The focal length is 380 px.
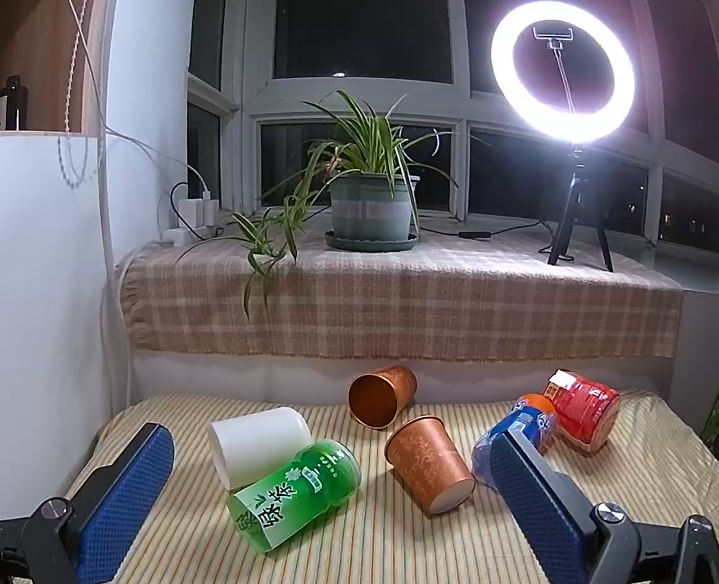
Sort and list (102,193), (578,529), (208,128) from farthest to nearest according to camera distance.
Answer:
(208,128), (102,193), (578,529)

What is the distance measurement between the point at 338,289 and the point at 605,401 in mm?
369

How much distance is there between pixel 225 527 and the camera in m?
0.290

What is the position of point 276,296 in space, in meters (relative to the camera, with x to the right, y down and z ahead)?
(-0.109, 0.005, 0.495)

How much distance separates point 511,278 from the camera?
493 millimetres

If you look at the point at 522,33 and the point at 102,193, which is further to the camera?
the point at 522,33

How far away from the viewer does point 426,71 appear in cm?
110.2

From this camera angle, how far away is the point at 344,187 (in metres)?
0.565

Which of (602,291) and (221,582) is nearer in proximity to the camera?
(221,582)

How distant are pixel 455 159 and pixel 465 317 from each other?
839 millimetres

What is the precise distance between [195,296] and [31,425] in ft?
0.928

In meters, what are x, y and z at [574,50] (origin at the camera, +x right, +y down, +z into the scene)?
(0.376, -0.420, 0.480)

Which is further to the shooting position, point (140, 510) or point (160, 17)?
point (160, 17)

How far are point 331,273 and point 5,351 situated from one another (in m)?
0.408

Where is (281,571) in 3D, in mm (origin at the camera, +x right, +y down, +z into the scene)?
(-60, 232, 249)

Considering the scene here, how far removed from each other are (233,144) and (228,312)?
809mm

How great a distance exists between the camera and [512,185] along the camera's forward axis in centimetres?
122.6

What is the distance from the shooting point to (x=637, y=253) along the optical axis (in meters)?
1.265

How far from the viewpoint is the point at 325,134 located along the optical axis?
1193 millimetres

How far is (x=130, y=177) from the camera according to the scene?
1.685ft

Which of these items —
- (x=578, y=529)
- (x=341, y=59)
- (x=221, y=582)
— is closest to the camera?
(x=578, y=529)

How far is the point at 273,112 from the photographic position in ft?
3.635

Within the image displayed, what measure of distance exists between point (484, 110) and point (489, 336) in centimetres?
93.3
